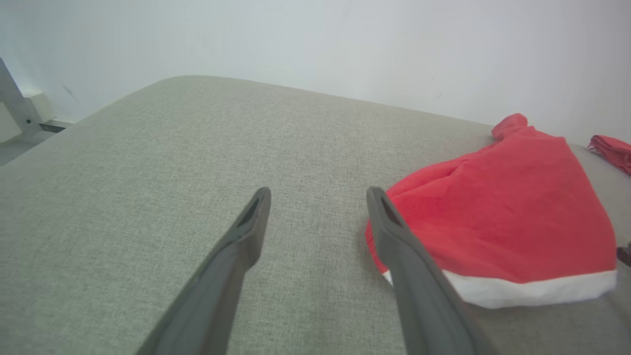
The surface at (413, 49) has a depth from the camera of 55.5 centimetres.
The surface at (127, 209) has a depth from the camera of 19.0 centimetres.
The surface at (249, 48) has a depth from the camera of 57.6 centimetres.
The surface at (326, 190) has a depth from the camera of 23.0 centimetres.
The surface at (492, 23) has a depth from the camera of 50.9 centimetres.
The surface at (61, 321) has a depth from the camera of 13.2 centimetres.
